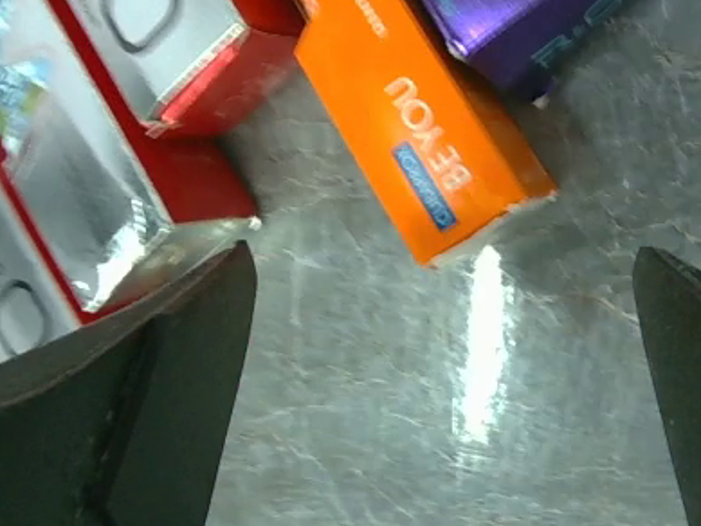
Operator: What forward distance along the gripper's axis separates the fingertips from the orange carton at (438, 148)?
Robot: About 2.7 cm.
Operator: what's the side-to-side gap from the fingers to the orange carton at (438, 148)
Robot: Left 0.1 cm.
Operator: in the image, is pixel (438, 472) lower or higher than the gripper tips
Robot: Lower.
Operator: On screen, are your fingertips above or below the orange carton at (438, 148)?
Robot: Below.
